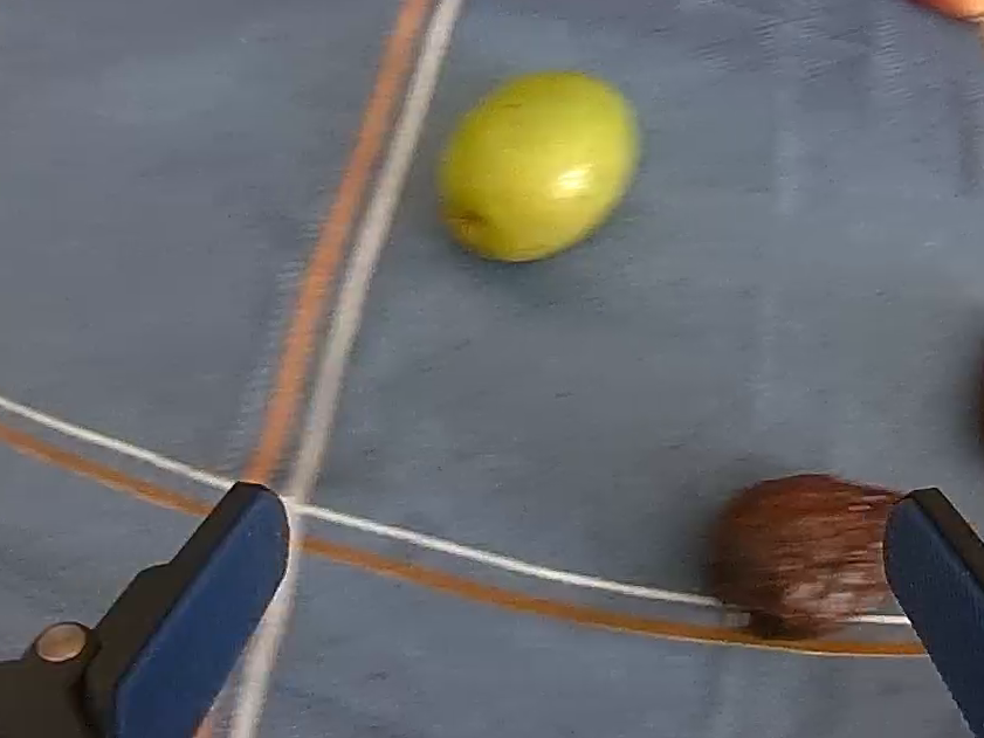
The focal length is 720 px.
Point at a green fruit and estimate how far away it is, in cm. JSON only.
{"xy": [539, 166], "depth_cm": 15.2}
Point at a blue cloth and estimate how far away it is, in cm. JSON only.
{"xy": [101, 158], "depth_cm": 17.0}
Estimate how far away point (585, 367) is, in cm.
16.6
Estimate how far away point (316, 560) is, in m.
0.139
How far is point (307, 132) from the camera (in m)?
0.181
